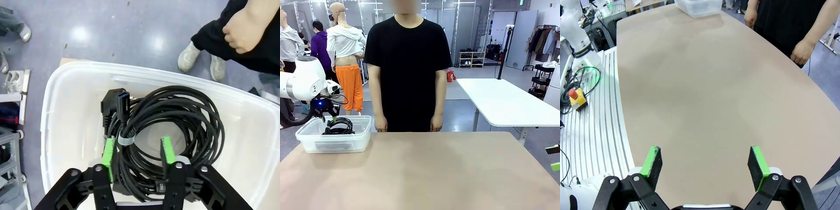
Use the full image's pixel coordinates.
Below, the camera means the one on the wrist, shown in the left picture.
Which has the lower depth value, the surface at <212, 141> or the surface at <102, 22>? I'd say the surface at <212, 141>.
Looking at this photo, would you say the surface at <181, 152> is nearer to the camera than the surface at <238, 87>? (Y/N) Y
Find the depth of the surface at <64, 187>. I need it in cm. Around 8.3 cm.
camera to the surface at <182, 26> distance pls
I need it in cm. Close to 111.7 cm.
